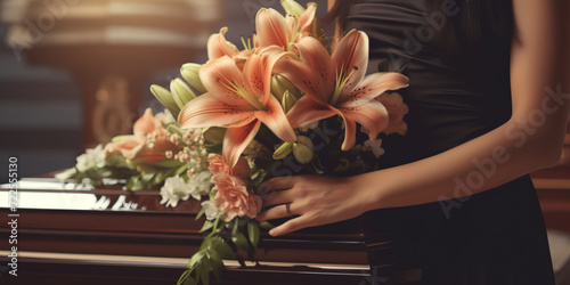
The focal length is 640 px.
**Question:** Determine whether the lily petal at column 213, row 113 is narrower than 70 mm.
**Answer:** Yes.

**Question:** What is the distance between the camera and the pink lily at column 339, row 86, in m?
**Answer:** 0.841 m from the camera.

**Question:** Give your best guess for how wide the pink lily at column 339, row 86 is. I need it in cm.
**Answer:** 15.3 cm

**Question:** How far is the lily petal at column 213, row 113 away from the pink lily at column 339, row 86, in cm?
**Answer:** About 16.8 cm, straight-line.

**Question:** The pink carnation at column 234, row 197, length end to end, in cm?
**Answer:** Around 7.6 cm, longest side.

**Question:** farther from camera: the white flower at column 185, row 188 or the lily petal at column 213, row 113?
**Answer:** The white flower is deeper.

